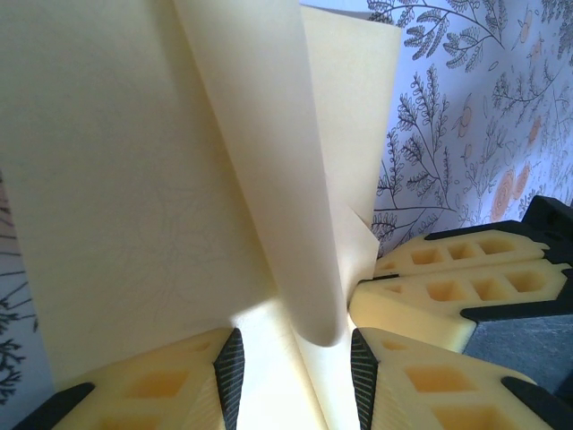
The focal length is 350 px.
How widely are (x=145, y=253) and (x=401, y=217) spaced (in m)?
0.103

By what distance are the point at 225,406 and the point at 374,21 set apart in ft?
0.342

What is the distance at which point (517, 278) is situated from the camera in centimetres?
10.9

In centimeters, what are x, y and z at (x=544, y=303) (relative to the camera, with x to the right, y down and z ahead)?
(7.0, 2.4, 9.5)

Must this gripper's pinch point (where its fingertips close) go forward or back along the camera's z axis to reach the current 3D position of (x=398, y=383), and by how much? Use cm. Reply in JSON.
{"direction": "back", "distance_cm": 3.1}

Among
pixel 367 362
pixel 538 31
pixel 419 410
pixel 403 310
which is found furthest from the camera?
pixel 538 31

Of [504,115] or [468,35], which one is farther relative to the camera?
[504,115]

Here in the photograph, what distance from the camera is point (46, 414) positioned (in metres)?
0.056

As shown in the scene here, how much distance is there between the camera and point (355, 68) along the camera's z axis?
0.096 m

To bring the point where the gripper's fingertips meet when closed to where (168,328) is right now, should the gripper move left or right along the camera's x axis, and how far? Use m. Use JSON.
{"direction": "left", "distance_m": 0.029}

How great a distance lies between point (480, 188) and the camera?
19.8cm

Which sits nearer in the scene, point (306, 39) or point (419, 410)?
point (419, 410)

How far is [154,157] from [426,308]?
0.278ft

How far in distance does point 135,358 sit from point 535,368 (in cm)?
10.5

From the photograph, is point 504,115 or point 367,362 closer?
point 367,362

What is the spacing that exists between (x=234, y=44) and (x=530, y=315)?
0.322 ft

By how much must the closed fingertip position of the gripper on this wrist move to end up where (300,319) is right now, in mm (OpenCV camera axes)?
(1, -5, 6)

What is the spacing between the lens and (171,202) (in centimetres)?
7.0

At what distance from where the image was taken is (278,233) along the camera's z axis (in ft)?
0.277

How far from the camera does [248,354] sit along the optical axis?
0.100 m

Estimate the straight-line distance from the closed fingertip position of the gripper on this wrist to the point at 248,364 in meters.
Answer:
0.018

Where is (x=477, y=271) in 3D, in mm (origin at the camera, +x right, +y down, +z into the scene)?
(62, 18, 113)

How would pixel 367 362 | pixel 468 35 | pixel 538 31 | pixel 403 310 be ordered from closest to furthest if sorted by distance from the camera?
pixel 367 362 → pixel 403 310 → pixel 468 35 → pixel 538 31

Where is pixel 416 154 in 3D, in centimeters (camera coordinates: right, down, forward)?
(4.9, -2.4, 13.5)

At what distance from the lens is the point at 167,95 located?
0.208ft

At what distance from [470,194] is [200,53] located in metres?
0.173

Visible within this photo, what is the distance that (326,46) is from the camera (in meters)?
0.086
